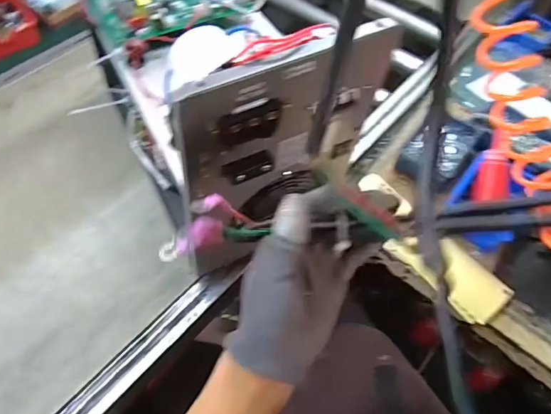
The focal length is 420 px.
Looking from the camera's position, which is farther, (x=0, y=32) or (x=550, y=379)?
(x=0, y=32)

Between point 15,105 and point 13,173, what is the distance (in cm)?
18.8

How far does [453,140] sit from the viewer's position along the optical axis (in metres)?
0.796

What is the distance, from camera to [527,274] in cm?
71.7

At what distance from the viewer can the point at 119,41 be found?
54.7 centimetres

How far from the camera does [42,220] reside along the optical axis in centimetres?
67.2

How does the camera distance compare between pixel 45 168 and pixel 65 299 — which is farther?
pixel 45 168

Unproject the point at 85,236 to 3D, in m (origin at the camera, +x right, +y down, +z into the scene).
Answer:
(-0.313, 0.048, 0.664)

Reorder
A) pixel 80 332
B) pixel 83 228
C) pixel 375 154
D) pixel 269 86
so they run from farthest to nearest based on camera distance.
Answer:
1. pixel 375 154
2. pixel 83 228
3. pixel 80 332
4. pixel 269 86

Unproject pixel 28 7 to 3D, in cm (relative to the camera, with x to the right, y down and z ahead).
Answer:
(-59.4, -47.8, 91.6)

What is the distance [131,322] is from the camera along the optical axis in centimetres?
61.3

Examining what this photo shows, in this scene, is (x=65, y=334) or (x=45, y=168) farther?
(x=45, y=168)

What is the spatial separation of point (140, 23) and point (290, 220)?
1.324ft

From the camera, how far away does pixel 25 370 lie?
0.539 m

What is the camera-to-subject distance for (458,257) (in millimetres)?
676

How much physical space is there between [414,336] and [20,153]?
2.987ft

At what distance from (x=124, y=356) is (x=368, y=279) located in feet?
1.994

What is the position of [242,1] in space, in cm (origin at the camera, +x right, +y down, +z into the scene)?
(-5.1, -30.0, 59.7)

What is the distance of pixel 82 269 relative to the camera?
0.634 m

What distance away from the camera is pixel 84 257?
645mm

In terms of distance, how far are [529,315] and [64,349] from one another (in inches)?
26.11

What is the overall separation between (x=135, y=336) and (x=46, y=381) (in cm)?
12.6

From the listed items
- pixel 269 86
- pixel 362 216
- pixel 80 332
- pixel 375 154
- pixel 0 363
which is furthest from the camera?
pixel 375 154
